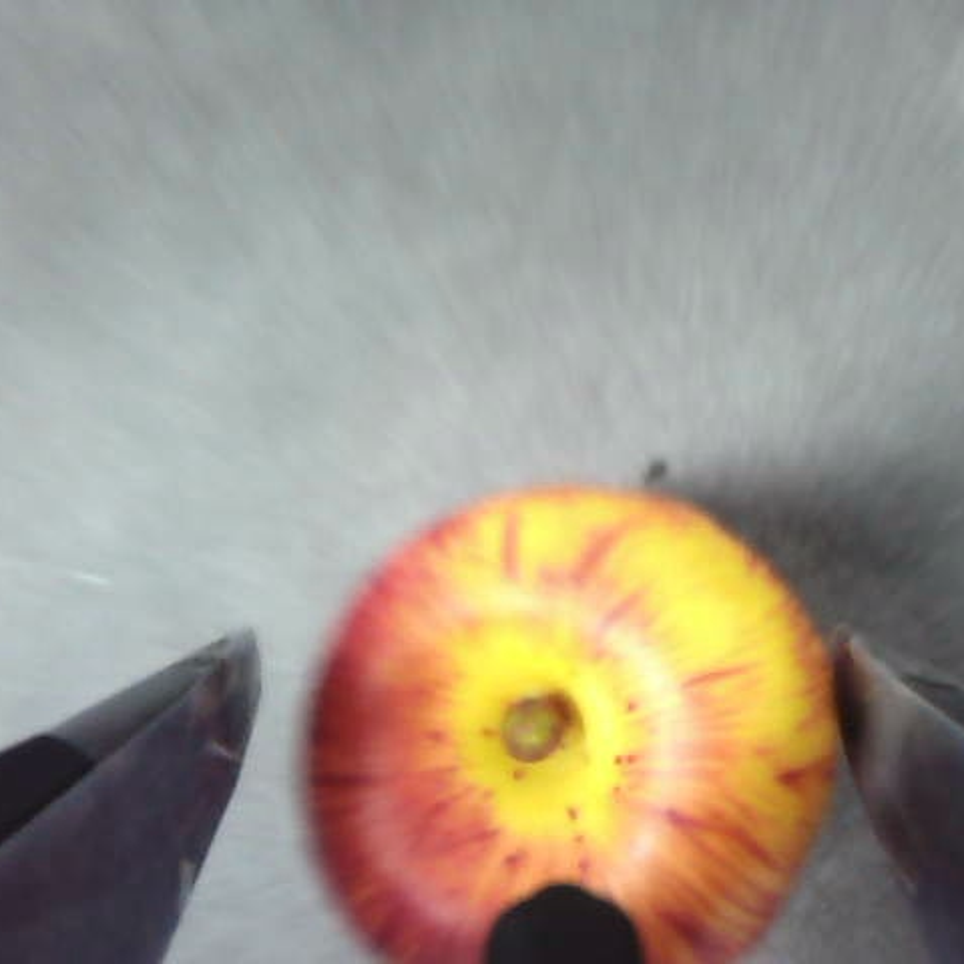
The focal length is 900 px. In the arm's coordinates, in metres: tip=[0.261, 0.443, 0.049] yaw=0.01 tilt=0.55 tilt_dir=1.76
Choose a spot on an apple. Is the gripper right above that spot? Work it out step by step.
Apple: pixel (575, 691)
Going straight down, the gripper lands at: (547, 653)
Offset right in the image ~ 0.006 m
Offset up in the image ~ -0.004 m
Image right, in the arm's axes = (cos(yaw), sin(yaw)) = (cos(0.01), sin(0.01)) = (1.000, 0.010)
Image up, in the arm's axes = (-sin(yaw), cos(yaw)) = (-0.010, 1.000)
Move = offset right * image right + offset up * image up = 0.006 * (1.000, 0.010) + (-0.004) * (-0.010, 1.000) = (0.006, -0.004) m
New position = tip + move = (0.261, 0.443) + (0.006, -0.004) = (0.267, 0.439) m
Distance to move = sqrt(0.006**2 + (-0.004)**2) = 0.007 m
Lined up (within 0.02 m)? 0.007 < 0.02, so yes
